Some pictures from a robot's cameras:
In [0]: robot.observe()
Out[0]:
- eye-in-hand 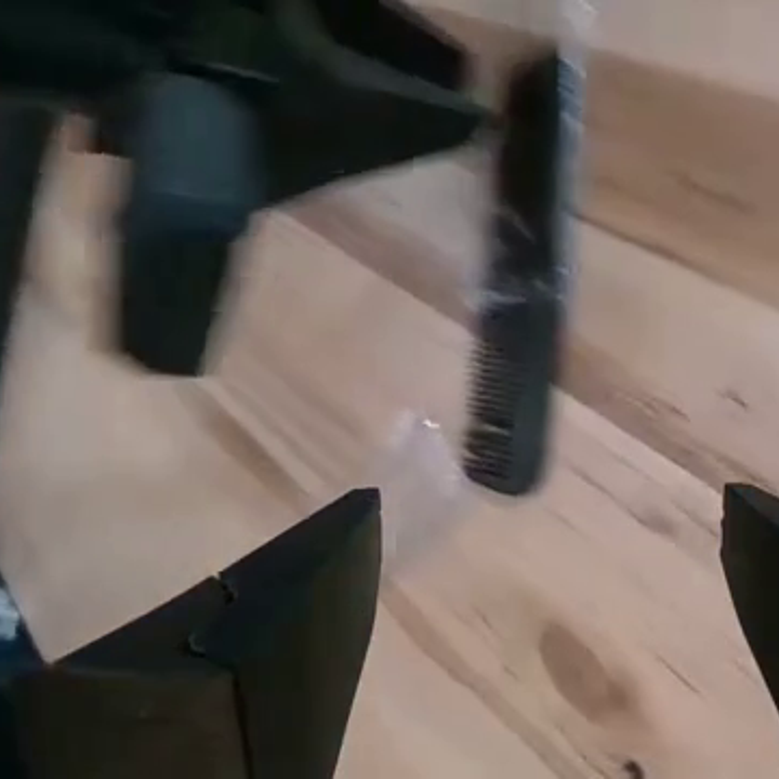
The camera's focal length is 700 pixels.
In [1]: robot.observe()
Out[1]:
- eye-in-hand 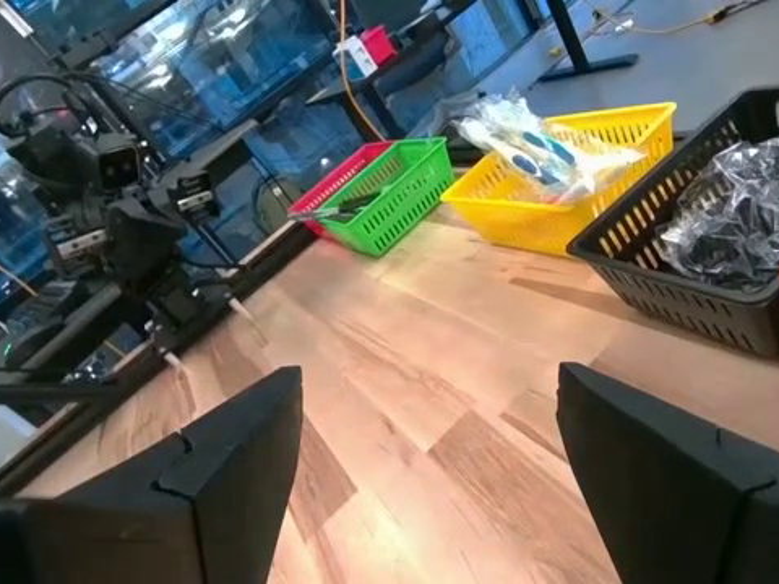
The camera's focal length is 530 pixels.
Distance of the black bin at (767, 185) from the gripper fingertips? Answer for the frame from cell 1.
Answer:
About 9.8 inches
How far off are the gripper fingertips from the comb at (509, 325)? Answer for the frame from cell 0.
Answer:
About 4.3 inches
